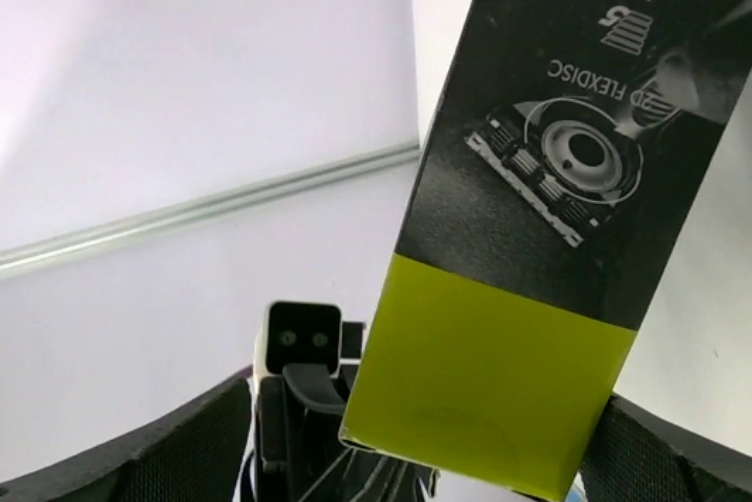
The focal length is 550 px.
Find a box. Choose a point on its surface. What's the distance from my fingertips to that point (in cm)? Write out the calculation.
Where the fingertips would meet: pixel (405, 387), depth ≈ 14.9 cm
Box: pixel (592, 88), depth ≈ 10.2 cm
Ahead = object depth - fingertip depth = 10.2 - 14.9 = -4.7 cm
Right of the fingertips ≈ 3.6 cm
Down from the fingertips ≈ -6.2 cm
Total distance = √(ahead² + right² + down²) = √((-4.7)² + 3.6² + (-6.2)²) = 8.6 cm
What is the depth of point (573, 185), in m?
0.105
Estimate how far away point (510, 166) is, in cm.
10.5
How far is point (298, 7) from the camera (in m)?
0.684
